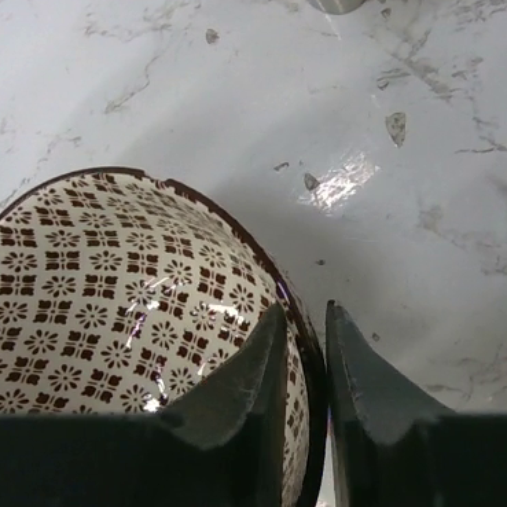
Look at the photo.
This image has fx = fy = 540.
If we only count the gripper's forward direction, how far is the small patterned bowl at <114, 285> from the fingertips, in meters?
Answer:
Roughly 0.024 m.
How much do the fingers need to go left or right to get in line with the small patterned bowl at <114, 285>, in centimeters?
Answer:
6.4 cm left or so.
